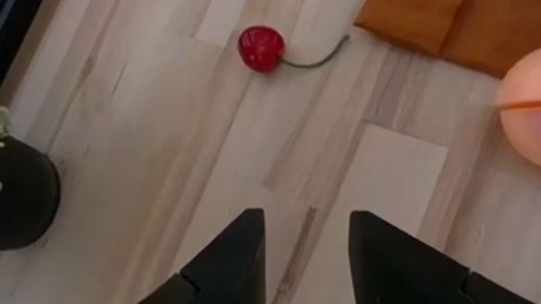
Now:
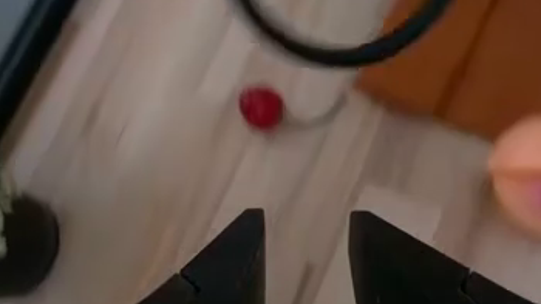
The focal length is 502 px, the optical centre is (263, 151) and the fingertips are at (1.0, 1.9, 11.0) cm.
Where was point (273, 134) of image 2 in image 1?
[274, 76]
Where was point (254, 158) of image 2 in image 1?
[254, 100]
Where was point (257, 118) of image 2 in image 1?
[256, 62]
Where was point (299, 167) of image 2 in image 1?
[300, 109]
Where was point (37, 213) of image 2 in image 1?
[36, 164]
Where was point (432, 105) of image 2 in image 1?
[437, 45]
